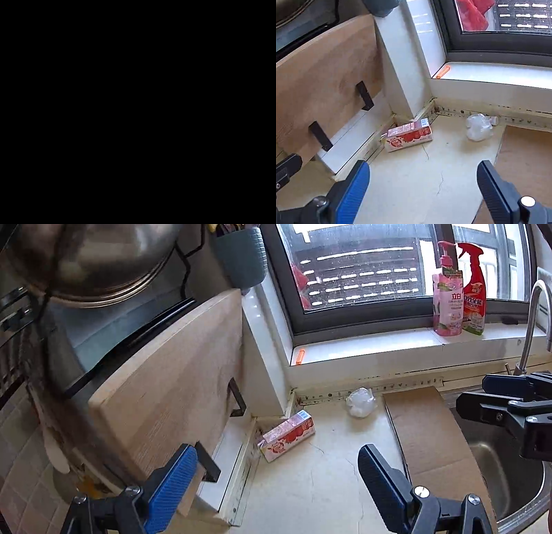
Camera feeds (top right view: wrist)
Query: Which one is farther, camera-wise: the point at (434,115) or the point at (329,12)? Reply in plain English.
Result: My answer is the point at (434,115).
Query: Which one is farther, camera-wise: the point at (397,66) or the point at (346,68)? Reply in plain English.
Result: My answer is the point at (397,66).
Query: Which one is farther, camera-wise: the point at (379,144) or the point at (322,70)? Reply in plain English.
Result: My answer is the point at (379,144).
Query: Camera-to-point at (496,53) range? Report lengths in centimetres. Reply in plain English.
Result: That's 49.9 cm.
